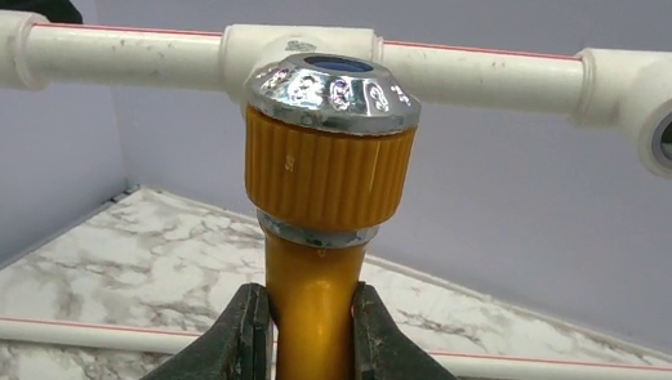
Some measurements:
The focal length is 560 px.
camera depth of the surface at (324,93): 0.112 m
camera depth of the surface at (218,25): 0.743 m
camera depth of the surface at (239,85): 0.240 m
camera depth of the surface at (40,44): 0.240 m
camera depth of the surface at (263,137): 0.115 m
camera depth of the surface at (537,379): 0.577 m
